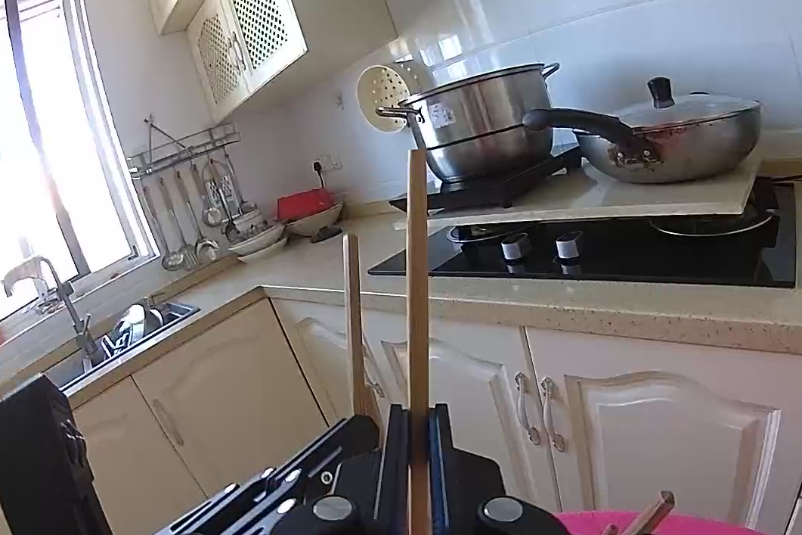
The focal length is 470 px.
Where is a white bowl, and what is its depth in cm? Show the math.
Pixel: (308, 225)
Endpoints: (293, 232), (340, 212)
Size in pixels = sqrt((340 - 293)^2 + (232 - 212)^2) = 51 px
Physical size ≈ 18.9 cm
Depth = focal length * physical size / size in pixels = 470 * 18.9 / 51 = 174.2 cm
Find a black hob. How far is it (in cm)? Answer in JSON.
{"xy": [753, 250], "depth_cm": 48.0}
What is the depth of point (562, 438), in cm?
65.9
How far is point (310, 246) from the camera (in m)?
1.481
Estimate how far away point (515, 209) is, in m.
0.713
